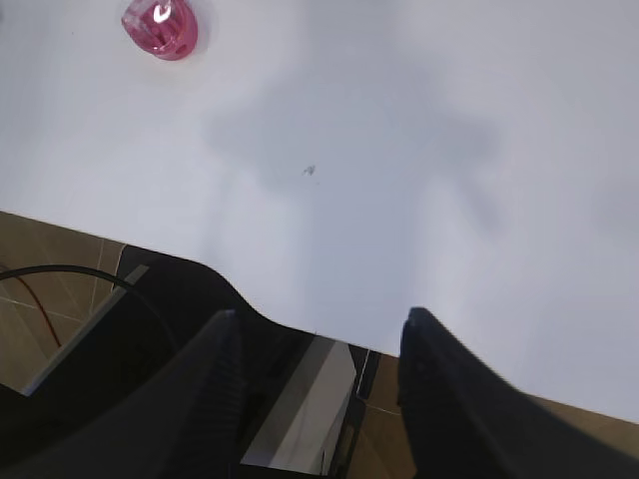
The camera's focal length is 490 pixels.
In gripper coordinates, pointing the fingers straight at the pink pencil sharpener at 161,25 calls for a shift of 8.5 centimetres to the left and 5.8 centimetres up.
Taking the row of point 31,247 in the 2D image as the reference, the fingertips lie below it.
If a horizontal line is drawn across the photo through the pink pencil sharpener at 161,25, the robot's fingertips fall below it.
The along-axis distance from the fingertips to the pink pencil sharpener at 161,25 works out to 20.5 centimetres.
